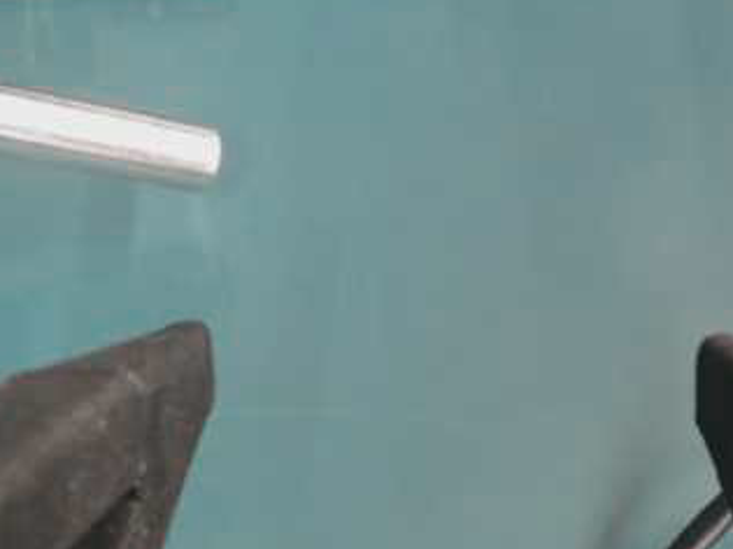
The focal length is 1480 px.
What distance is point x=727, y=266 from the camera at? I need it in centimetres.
30.4 cm
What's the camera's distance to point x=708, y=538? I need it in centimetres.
26.5 cm
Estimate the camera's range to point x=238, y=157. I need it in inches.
11.2 in
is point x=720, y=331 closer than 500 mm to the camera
Yes
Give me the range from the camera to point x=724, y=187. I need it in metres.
0.312 m
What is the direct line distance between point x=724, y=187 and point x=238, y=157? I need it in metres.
0.104 m
